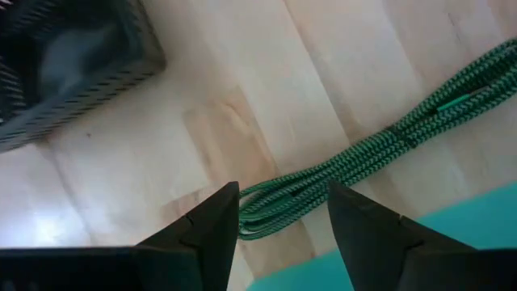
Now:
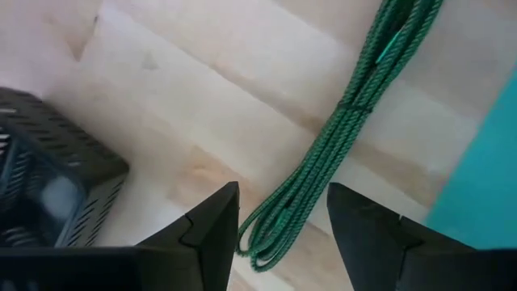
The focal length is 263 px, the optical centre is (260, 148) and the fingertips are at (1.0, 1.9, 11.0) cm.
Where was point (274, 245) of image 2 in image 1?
[266, 221]
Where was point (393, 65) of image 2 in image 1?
[453, 119]
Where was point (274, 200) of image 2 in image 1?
[279, 184]
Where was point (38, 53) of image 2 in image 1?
out of view
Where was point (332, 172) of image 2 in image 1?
[350, 184]
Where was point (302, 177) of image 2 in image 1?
[317, 177]
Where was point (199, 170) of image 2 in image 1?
[228, 109]
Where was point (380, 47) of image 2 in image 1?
[445, 101]
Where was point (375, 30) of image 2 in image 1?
[450, 85]
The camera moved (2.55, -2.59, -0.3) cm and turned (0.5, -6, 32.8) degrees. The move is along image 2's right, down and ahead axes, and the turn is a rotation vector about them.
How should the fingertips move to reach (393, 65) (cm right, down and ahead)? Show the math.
Same point in image 1: (453, 119)
Lens distortion: small
Corrected for the turn = (453, 119) rotated by (-0.5, 6, -32.8) degrees = (446, 3)
Disparity in y = 3 - 65 = -62 px
Pixels from centre = 3 - 148 = -145 px
Depth = (focal length * move down - pixels from centre * move ahead) / disparity = (263 * (-2.59) - (-145) * (-0.3)) / (-62) = (-681.17 - 43.5) / (-62) = -724.67 / (-62) = 11.7 cm
Right of the camera = (x - centre x) * depth / focal length = (393 - 260) * 11.7 / 263 = 5.9 cm
Down from the camera = (y - centre y) * depth / focal length = (65 - 148) * 11.7 / 263 = -3.7 cm
Offset = (right, down, depth) - fingertips = (5.9, -3.7, 11.7) - (1.0, 1.9, 11.0) = (4.9, -5.6, 0.7) cm
Would the fingertips close on that exact spot? no
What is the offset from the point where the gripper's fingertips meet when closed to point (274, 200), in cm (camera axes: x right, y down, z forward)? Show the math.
Same point in image 1: (279, 184)
Lens distortion: small
Corrected for the turn = (279, 184) rotated by (-0.5, 6, -32.8) degrees = (323, 163)
Disparity in x = 323 - 274 = 49 px
Pixels from centre = 323 - 260 = 63 px
Depth = (focal length * move right - pixels from centre * move ahead) / disparity = (263 * 2.55 - 63 * (-0.3)) / 49 = (670.65 - (-18.9)) / 49 = 689.55 / 49 = 14.1 cm
Right of the camera = (x - centre x) * depth / focal length = (274 - 260) * 14.1 / 263 = 0.8 cm
Down from the camera = (y - centre y) * depth / focal length = (200 - 148) * 14.1 / 263 = 2.8 cm
Offset = (right, down, depth) - fingertips = (0.8, 2.8, 14.1) - (1.0, 1.9, 11.0) = (-0.2, 0.9, 3.1) cm
Would the fingertips close on that exact spot? no
